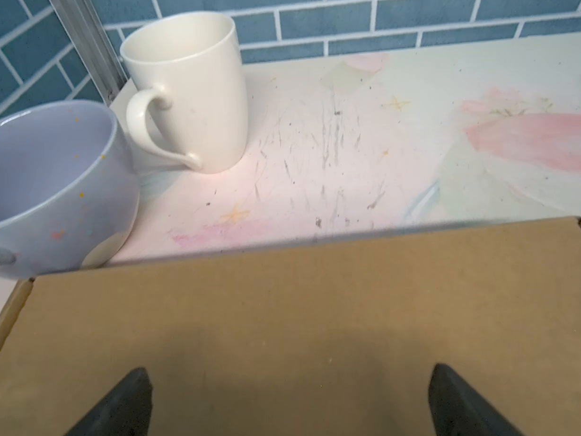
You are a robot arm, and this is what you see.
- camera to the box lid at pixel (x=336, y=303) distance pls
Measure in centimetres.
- Maybe 13.7 centimetres.
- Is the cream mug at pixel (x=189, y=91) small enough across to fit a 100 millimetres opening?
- Yes.
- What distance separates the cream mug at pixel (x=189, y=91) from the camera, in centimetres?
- The camera is 21.6 centimetres from the cream mug at pixel (x=189, y=91).
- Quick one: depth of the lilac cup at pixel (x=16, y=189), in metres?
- Roughly 0.237 metres from the viewpoint.
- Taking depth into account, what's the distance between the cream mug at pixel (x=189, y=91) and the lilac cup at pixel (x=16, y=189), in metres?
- My estimate is 0.149 metres.
